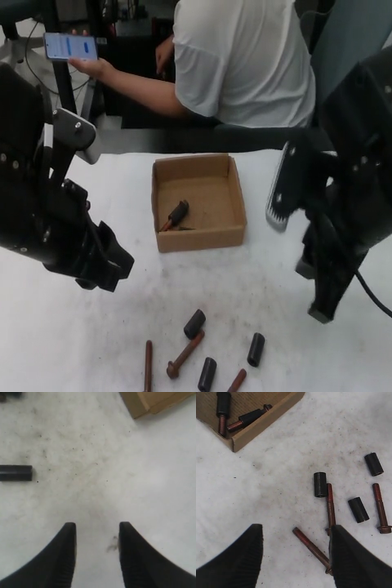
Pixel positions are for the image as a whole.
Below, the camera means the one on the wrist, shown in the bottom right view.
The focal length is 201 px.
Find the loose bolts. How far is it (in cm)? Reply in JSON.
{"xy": [381, 508], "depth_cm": 29.0}
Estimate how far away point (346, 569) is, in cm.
9.0
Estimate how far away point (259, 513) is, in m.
0.266
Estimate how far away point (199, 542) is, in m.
0.243
